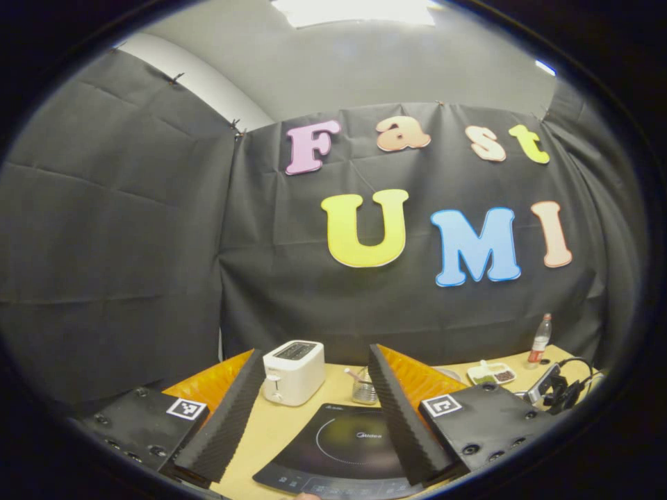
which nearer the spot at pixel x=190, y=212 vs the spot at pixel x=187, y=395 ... the spot at pixel x=187, y=395
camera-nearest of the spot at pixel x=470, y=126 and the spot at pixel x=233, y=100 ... the spot at pixel x=470, y=126
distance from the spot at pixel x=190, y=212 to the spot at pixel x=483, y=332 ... 138cm
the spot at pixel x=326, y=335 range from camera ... 86cm
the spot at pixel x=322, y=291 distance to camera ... 89cm
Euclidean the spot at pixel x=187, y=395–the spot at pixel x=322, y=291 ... 83cm
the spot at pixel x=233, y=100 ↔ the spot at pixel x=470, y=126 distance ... 241cm
